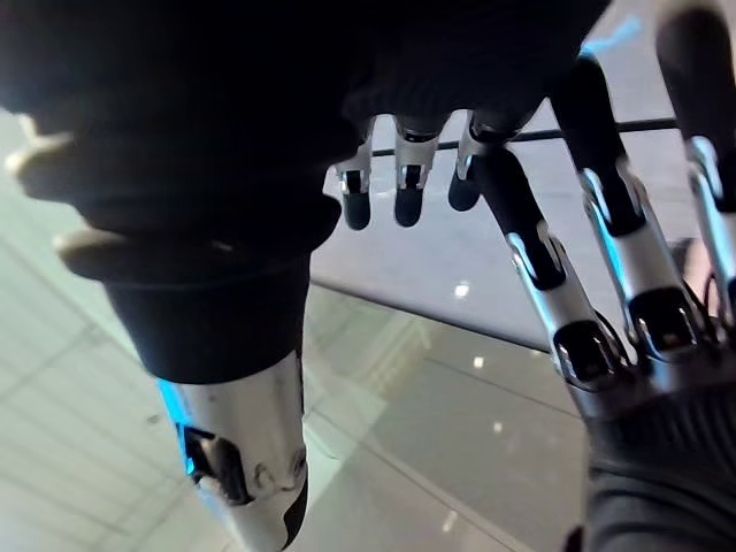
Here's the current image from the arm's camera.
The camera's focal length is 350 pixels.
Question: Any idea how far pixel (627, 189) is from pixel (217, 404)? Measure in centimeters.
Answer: About 12.1 centimetres.

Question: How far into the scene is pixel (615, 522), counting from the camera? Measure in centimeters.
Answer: About 10.9 centimetres.

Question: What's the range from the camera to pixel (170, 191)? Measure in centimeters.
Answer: About 4.5 centimetres.

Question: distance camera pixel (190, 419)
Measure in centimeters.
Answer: About 6.6 centimetres.

